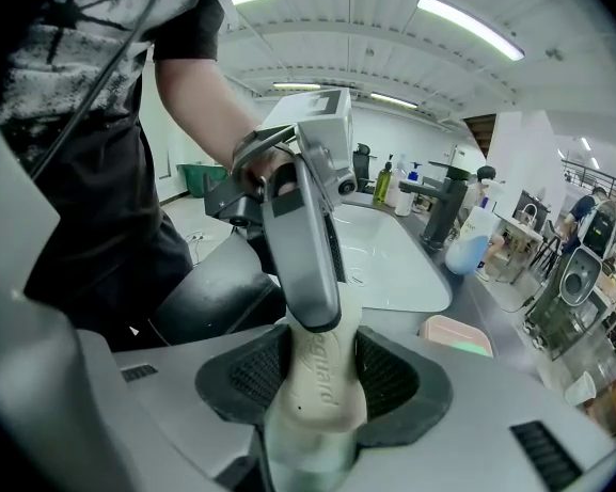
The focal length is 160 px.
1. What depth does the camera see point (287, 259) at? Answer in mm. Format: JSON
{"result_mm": 94}
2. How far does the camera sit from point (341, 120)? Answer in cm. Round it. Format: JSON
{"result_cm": 10}
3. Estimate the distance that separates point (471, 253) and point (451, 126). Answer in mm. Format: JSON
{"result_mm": 6173}
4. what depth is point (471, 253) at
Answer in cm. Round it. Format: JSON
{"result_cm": 19}
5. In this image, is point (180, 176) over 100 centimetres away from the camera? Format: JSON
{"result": true}
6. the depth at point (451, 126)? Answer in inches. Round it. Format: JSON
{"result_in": 123}
